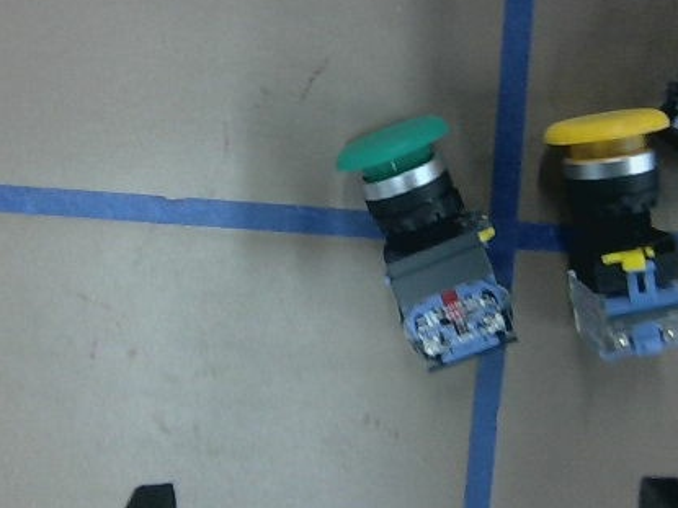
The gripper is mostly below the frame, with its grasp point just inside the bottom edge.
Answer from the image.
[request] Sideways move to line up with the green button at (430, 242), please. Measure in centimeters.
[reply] 1.5 right
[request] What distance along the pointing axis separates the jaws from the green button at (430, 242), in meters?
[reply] 0.090
